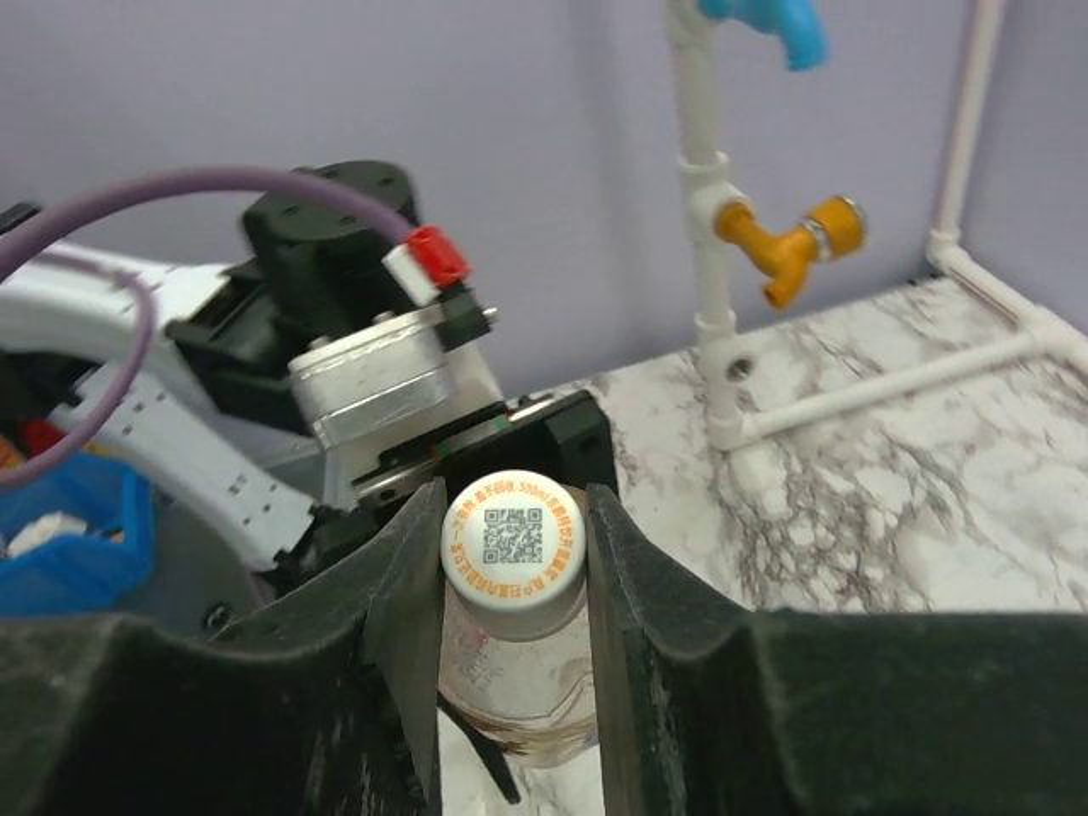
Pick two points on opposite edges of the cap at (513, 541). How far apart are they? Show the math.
Physical span: about 3.3 cm
Edge pixels: (513, 471), (513, 640)
Span in pixels = 640 - 471 = 169 px
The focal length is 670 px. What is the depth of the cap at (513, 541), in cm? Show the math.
Distance from the camera = focal length * physical span / span in pixels = 670 * 3.3 / 169 = 13.1 cm
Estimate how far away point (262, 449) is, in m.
0.86
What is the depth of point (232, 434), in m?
0.83
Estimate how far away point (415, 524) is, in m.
0.12
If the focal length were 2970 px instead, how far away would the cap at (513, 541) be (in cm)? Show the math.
Distance from the camera = focal length * physical span / span in pixels = 2970 * 3.3 / 169 = 58.0 cm
